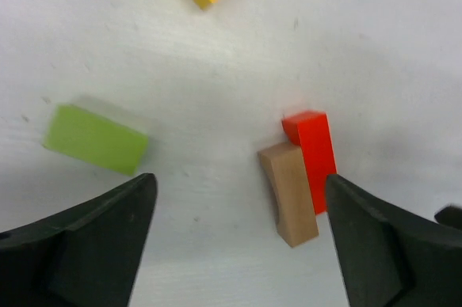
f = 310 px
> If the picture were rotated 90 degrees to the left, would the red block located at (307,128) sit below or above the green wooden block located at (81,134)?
above
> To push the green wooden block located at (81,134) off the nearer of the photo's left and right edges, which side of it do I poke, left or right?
right
